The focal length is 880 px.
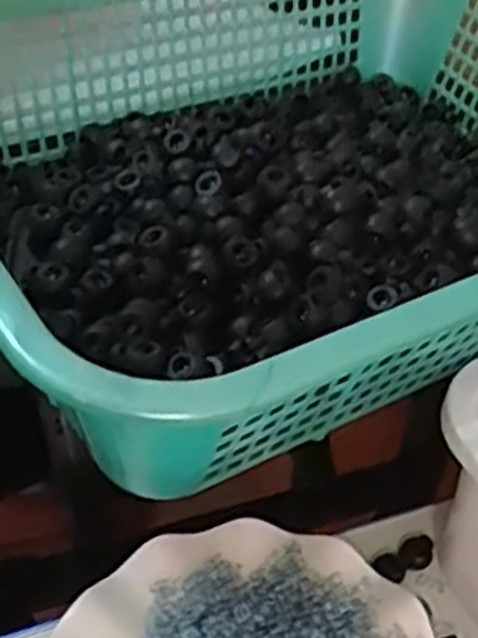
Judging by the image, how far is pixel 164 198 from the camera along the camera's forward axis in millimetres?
437

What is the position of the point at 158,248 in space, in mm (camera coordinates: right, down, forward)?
(-36, -31, 408)

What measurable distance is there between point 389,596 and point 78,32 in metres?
0.342

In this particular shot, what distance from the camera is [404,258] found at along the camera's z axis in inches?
16.38

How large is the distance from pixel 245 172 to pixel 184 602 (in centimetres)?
20.9

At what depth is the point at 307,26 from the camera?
1.894ft

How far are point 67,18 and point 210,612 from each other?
0.320 m

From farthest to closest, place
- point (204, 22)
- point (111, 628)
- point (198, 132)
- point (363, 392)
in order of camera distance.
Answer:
point (204, 22) > point (198, 132) > point (111, 628) > point (363, 392)

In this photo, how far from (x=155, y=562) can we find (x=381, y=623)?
0.381 ft

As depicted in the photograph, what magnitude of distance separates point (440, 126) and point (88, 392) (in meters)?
0.371

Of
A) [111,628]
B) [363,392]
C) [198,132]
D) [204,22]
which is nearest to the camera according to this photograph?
[363,392]

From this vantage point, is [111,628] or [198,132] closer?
[111,628]

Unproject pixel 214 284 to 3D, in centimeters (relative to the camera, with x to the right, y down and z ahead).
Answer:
(-1.0, -1.4, 39.3)

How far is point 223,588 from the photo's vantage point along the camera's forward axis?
424 mm

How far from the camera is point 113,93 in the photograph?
525mm

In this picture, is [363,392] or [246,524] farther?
[246,524]

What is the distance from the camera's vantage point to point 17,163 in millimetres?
506

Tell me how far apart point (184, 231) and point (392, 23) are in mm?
269

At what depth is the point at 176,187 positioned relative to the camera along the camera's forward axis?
44.1 centimetres

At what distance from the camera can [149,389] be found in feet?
0.913

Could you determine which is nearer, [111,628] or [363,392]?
[363,392]

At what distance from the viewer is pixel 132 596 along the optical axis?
42.4 centimetres

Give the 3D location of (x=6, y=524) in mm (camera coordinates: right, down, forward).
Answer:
(-177, 157, 668)
